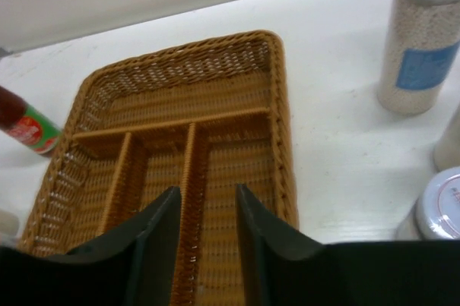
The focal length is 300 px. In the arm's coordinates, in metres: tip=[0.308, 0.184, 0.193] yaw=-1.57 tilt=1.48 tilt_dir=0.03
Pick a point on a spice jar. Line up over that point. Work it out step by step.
Spice jar: at (423, 33)
Where the gripper would land: (271, 270)
Offset right in the picture ≈ 0.159 m
Offset up in the picture ≈ 0.141 m
Picture right, in the arm's axes = (cos(yaw), sin(yaw)) = (cos(-1.57), sin(-1.57)) = (0.001, -1.000)
Picture up, in the arm's axes = (-sin(yaw), cos(yaw)) = (1.000, 0.001)
Move = offset right × picture right + offset up × picture up = 0.159 × (0.001, -1.000) + 0.141 × (1.000, 0.001) = (0.141, -0.159) m
Target = tip + move = (0.308, 0.184) + (0.141, -0.159) = (0.449, 0.025) m
Length of the move = √(0.141² + (-0.159)²) = 0.213 m
Lined up already (within 0.02 m)? 0.213 ≥ 0.02, so no
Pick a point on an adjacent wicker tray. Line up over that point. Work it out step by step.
Adjacent wicker tray: at (136, 143)
Where the gripper would land: (271, 270)
Offset right in the picture ≈ -0.138 m
Offset up in the picture ≈ 0.147 m
Picture right, in the arm's axes = (cos(yaw), sin(yaw)) = (cos(-1.57), sin(-1.57)) = (0.001, -1.000)
Picture up, in the arm's axes = (-sin(yaw), cos(yaw)) = (1.000, 0.001)
Move = offset right × picture right + offset up × picture up = -0.138 × (0.001, -1.000) + 0.147 × (1.000, 0.001) = (0.147, 0.138) m
Target = tip + move = (0.308, 0.184) + (0.147, 0.138) = (0.455, 0.322) m
Length of the move = √(0.147² + 0.138²) = 0.202 m
Lined up already (within 0.02 m)? 0.202 ≥ 0.02, so no
